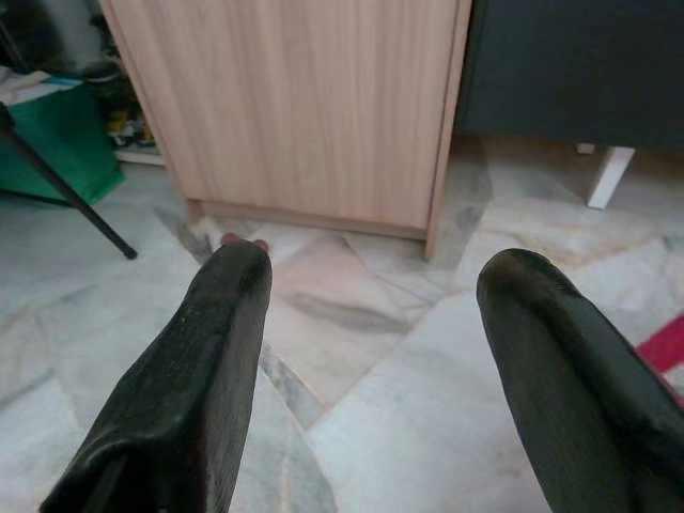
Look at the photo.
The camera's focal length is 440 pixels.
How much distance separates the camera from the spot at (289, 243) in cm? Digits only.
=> 98.5
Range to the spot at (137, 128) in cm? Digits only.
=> 125.5
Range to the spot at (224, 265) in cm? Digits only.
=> 8.9
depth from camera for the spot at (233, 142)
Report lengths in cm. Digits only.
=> 83.5
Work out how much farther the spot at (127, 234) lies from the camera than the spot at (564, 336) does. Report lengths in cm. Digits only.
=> 96.1
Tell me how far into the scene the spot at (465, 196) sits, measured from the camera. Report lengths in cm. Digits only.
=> 108.8
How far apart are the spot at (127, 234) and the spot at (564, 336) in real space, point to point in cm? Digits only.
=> 111.2
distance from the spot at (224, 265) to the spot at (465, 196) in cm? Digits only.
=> 106.4
